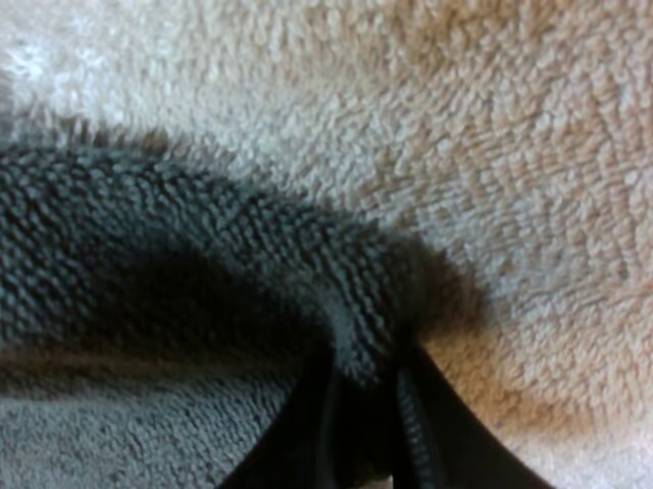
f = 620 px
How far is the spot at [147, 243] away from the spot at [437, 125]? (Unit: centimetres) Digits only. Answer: 5.5
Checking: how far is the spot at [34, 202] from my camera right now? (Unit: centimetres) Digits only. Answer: 10.8
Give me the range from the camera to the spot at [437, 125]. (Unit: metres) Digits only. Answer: 0.104
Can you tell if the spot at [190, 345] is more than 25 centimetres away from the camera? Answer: No
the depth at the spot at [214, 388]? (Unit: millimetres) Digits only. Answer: 127
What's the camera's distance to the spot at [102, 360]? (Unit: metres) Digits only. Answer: 0.121
